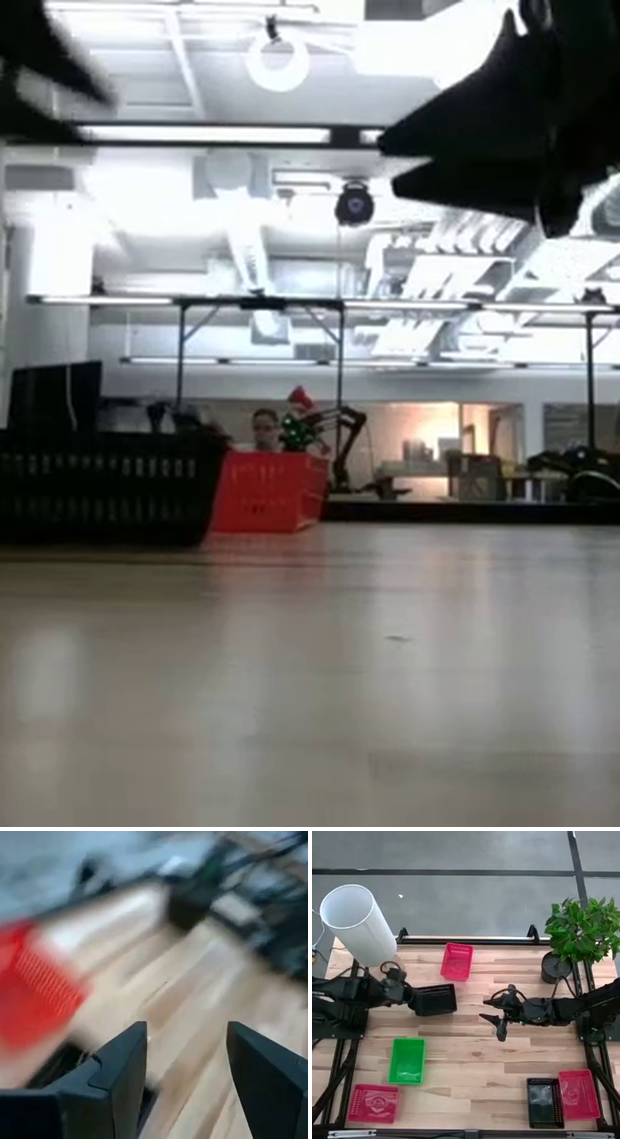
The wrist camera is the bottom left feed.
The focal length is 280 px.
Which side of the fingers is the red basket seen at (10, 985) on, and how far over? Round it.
Left: 23 cm

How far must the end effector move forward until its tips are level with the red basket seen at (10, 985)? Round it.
Approx. 26 cm

